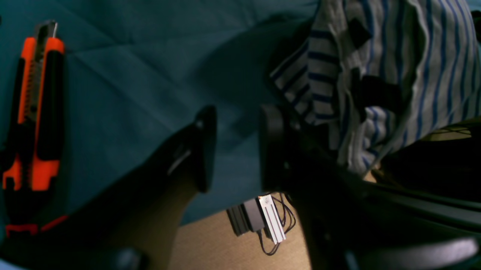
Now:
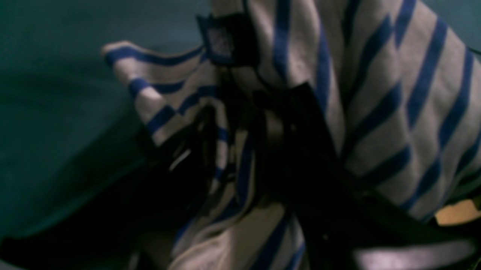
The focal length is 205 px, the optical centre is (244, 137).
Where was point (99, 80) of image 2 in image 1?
out of view
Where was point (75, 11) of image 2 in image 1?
out of view
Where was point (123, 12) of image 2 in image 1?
out of view
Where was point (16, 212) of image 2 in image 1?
[243, 21]
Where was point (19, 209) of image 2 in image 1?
[245, 20]
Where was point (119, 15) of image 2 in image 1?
out of view
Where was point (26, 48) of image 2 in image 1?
out of view
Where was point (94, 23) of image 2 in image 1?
out of view
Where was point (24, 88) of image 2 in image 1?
out of view
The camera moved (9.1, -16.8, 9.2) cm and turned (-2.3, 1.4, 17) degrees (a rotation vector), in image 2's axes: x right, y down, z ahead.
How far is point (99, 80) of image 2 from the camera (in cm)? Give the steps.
Same point in image 1: out of view, so can't triangulate
Estimated depth ≈ 13.2 cm
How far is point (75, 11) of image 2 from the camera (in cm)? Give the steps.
Same point in image 1: out of view, so can't triangulate
Estimated depth ≈ 13.1 cm
